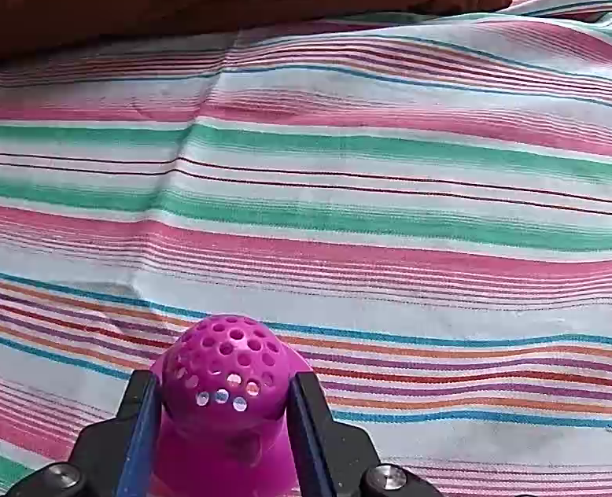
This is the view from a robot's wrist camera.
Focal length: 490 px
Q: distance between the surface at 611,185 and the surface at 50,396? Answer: ~271 mm.
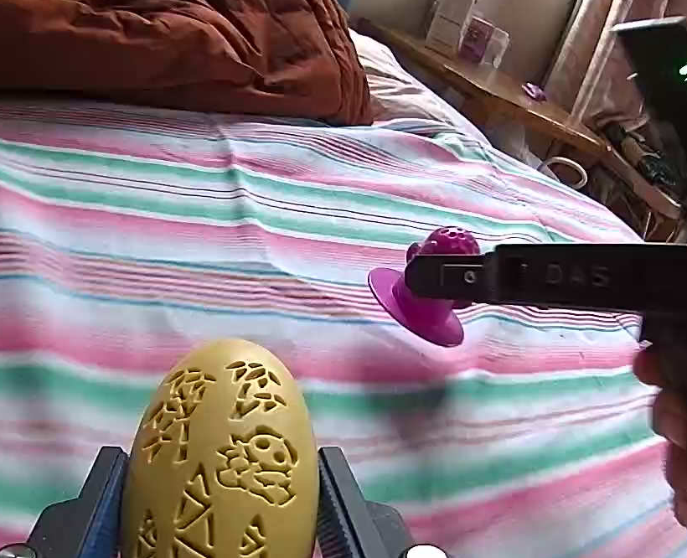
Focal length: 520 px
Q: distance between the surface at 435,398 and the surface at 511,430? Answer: ~47 mm.
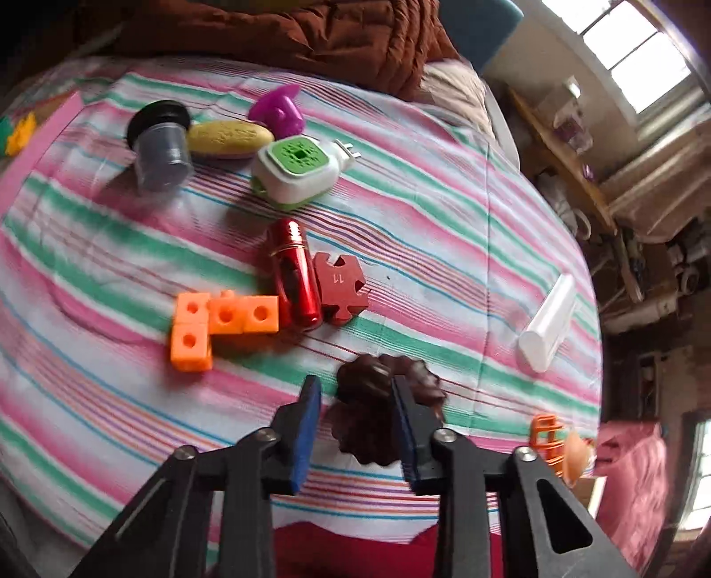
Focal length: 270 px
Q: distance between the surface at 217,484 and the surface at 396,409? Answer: ~69 mm.
